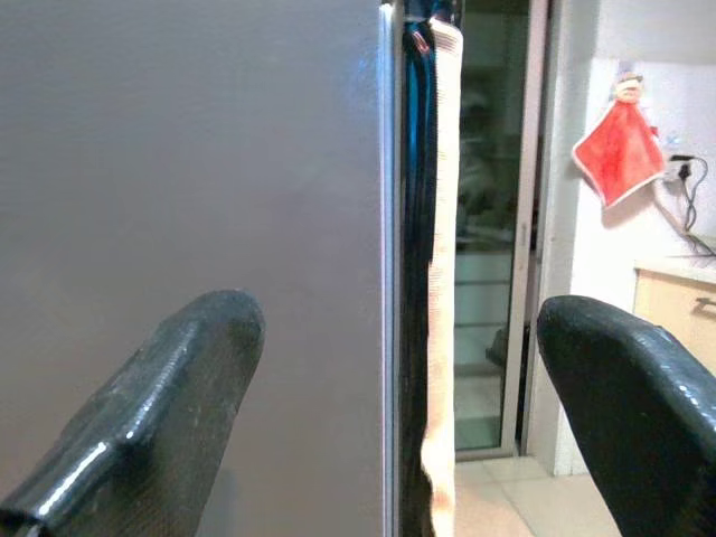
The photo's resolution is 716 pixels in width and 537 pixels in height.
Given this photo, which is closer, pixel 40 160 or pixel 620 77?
pixel 40 160

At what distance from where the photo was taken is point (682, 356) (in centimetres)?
6.8

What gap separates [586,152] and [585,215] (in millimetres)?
170

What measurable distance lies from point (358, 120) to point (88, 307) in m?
0.162

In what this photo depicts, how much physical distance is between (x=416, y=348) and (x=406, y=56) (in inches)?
6.02

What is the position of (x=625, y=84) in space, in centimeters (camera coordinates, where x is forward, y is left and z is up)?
(122.5, -71.6, 50.3)

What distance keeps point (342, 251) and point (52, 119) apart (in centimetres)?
14.6

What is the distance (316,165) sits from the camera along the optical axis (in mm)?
226

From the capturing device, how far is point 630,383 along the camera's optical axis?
70 mm

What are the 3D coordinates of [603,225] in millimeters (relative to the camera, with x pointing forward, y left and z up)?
(1265, -675, 124)

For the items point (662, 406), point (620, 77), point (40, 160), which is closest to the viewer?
point (662, 406)

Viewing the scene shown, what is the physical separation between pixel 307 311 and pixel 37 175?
0.462 ft

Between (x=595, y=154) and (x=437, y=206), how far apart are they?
3.919 ft

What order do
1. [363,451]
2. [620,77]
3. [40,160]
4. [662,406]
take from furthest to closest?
[620,77] > [363,451] > [40,160] > [662,406]

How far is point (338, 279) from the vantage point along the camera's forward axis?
238 millimetres

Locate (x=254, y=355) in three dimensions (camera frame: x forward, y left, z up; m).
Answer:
(0.094, 0.022, -0.018)

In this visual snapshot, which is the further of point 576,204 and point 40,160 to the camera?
point 576,204

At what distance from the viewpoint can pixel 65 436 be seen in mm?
58

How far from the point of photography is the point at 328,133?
0.737 ft

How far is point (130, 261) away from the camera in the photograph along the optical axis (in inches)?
8.72

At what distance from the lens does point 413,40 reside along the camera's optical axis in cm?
22.1

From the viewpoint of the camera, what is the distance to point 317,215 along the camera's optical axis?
0.231m

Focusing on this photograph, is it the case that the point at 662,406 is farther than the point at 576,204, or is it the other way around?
the point at 576,204
